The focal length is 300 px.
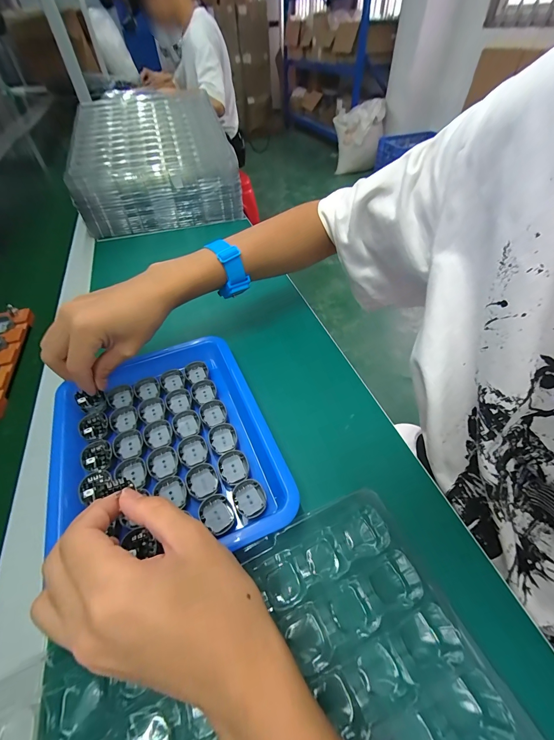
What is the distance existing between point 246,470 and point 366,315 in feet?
4.578

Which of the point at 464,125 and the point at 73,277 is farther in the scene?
the point at 73,277

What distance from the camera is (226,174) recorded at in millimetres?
560

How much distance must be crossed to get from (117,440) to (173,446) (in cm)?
5.3

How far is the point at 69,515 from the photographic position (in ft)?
0.757

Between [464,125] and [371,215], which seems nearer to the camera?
[464,125]

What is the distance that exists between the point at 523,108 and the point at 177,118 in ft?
2.630

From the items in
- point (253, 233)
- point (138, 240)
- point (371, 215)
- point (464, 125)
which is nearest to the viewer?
point (464, 125)

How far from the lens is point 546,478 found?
0.215 metres

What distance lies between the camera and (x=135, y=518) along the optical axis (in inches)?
6.57

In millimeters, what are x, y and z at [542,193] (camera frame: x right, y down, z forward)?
(155, -103, 174)

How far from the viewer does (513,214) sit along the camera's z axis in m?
0.191

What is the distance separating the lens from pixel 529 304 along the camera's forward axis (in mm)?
187

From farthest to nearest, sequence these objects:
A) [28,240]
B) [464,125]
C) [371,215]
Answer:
[28,240]
[371,215]
[464,125]

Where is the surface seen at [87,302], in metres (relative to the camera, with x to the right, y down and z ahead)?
(-0.159, -0.057, 0.252)

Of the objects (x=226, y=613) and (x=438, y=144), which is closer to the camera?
(x=226, y=613)

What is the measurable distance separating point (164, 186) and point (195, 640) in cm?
62.9

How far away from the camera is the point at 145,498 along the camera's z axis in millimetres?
175

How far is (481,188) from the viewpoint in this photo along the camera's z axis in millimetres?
214

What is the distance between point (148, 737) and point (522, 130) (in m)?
0.411

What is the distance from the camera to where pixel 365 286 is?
14.11 inches

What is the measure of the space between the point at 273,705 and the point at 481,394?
218 millimetres

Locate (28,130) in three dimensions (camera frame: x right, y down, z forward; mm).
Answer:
(-1294, -1245, 1553)
